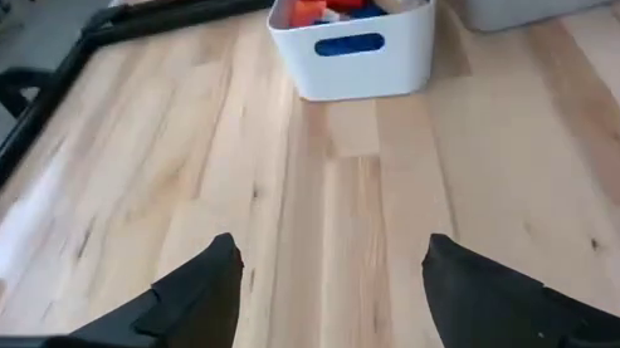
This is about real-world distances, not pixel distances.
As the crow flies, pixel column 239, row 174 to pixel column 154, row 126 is 0.143 meters.
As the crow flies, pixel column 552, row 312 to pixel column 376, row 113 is 0.309 meters.
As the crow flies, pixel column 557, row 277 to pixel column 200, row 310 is 0.235 meters.
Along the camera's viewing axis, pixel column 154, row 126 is 0.434 meters out.
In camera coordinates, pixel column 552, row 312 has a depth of 0.065 meters.
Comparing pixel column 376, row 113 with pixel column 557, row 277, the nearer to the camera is pixel column 557, row 277.
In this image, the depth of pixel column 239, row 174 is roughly 0.354 meters.
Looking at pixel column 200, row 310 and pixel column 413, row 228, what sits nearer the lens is pixel column 200, row 310.
